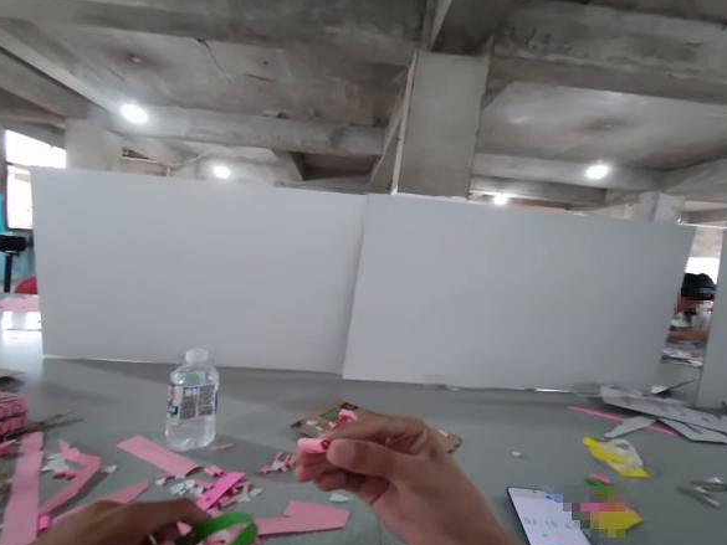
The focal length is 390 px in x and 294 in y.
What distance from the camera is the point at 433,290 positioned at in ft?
3.062

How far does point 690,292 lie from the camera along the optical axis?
2566mm

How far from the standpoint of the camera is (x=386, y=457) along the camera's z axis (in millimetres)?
204

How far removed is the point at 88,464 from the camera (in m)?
0.565

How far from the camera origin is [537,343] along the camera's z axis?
1.005m

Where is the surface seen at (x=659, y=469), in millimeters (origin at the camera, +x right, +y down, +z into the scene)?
(526, 465, 666)

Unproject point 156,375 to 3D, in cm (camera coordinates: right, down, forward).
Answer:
(-47.8, 31.7, 90.2)

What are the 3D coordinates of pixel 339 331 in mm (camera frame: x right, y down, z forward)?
(-60, 199, 986)

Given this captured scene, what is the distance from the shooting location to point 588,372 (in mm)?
1056

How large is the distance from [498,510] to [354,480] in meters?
0.396

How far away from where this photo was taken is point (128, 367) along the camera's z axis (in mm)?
951

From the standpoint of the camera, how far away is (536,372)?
40.46 inches

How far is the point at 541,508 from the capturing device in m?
0.511
